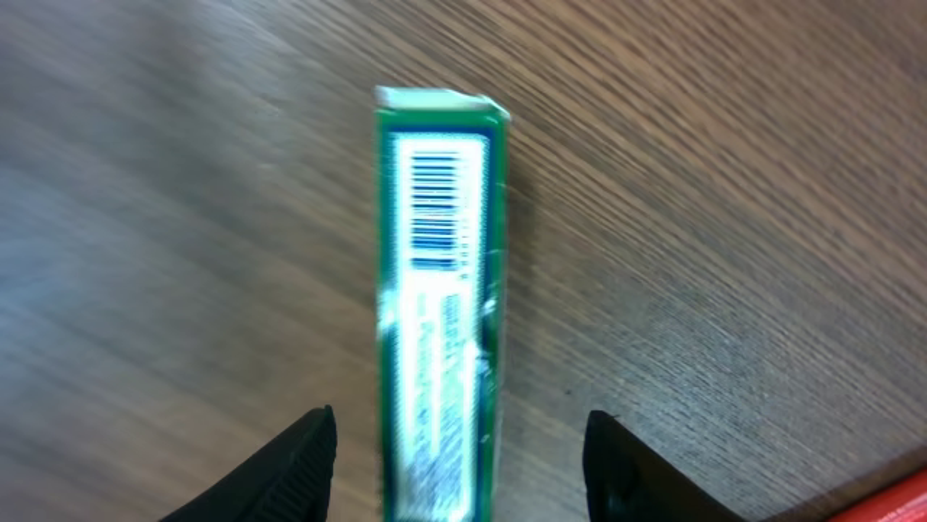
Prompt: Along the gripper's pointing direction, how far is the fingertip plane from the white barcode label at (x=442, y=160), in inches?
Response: Around 0.5 in to go.

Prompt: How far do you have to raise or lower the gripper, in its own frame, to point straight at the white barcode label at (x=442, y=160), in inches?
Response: You'd move 2.1 in up.

